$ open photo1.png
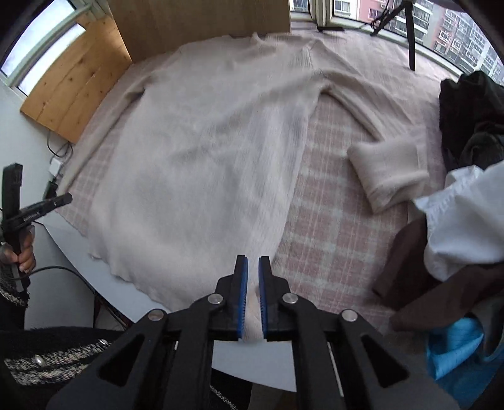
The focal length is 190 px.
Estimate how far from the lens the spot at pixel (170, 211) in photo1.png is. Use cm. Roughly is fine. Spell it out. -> Twenty-four centimetres.
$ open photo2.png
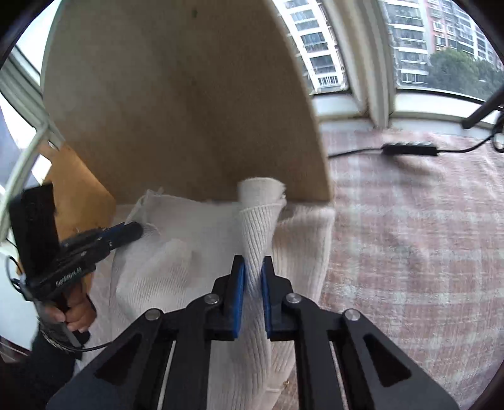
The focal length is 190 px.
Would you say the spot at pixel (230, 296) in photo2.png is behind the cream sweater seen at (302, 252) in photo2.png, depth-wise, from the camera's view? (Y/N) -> N.
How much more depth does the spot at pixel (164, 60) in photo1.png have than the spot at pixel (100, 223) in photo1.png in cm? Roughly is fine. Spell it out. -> Eleven centimetres.
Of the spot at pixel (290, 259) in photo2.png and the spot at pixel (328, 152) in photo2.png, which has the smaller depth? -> The spot at pixel (290, 259) in photo2.png.
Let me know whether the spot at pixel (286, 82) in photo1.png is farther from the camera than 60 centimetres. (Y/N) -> N.
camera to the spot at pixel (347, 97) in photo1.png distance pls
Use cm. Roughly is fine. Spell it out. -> Twenty-three centimetres.
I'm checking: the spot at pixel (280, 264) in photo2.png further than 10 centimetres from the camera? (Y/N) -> Y.
